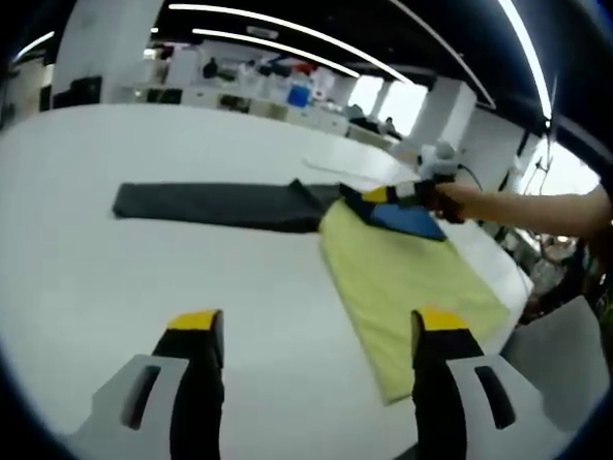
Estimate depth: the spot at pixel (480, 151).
~3.47 meters.
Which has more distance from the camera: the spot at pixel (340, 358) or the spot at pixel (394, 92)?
The spot at pixel (394, 92).
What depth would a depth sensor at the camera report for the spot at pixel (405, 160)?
~2.57 meters.
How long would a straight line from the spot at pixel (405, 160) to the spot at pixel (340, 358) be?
~2.90 meters.
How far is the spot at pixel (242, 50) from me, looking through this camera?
~4.44 meters.
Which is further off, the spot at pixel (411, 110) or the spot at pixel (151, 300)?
The spot at pixel (411, 110).
